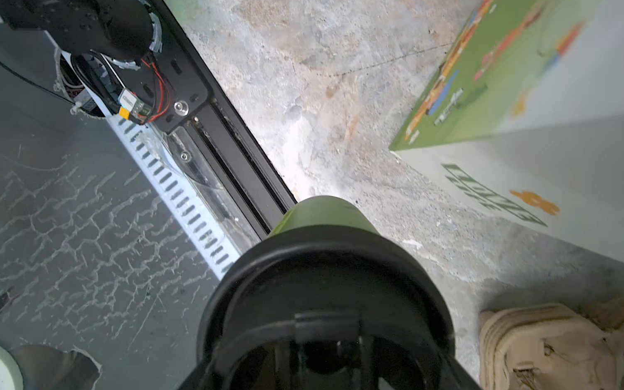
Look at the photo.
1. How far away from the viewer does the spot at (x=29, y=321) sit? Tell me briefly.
Roughly 14.8 in.
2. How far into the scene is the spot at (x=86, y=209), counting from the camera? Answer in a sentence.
The depth is 13.8 in.
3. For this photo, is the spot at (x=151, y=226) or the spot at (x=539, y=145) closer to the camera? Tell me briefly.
The spot at (x=539, y=145).
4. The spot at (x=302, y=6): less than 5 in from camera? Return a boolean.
False
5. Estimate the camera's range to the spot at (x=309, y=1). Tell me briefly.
Estimated at 11.9 in.
